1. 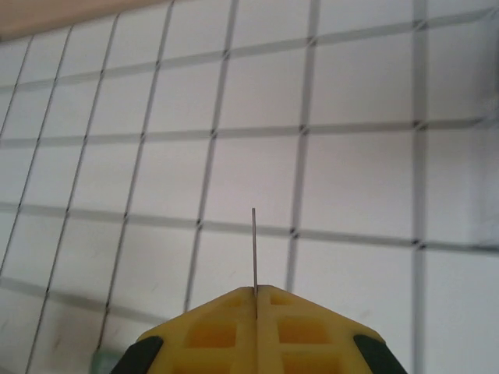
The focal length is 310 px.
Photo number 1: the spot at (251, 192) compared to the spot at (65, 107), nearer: The spot at (251, 192)
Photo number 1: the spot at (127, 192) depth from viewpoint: 0.36 m
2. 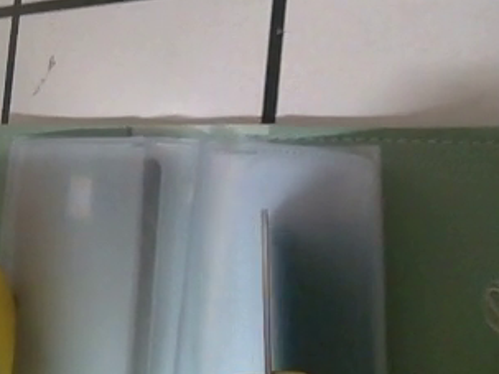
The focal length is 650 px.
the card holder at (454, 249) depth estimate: 0.12 m
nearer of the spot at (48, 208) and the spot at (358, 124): The spot at (358, 124)
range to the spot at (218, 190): 0.15 m
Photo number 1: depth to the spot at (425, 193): 0.25 m
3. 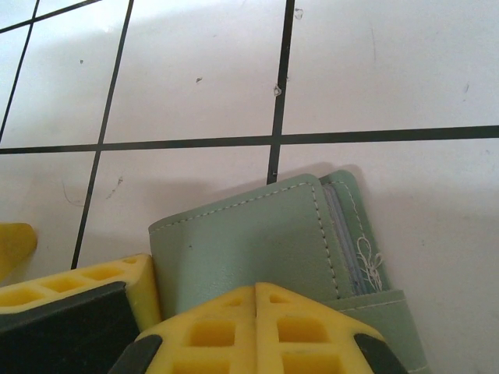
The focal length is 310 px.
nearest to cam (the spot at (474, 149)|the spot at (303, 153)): The spot at (474, 149)
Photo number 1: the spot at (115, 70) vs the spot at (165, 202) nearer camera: The spot at (165, 202)
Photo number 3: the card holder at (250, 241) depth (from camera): 0.10 m
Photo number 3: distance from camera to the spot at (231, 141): 0.12 m
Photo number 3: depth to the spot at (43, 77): 0.19 m
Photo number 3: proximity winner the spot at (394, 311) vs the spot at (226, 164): The spot at (394, 311)
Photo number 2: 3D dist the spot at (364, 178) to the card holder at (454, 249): 0.02 m
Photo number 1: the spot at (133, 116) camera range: 0.39 m
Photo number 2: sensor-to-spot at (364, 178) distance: 0.13 m
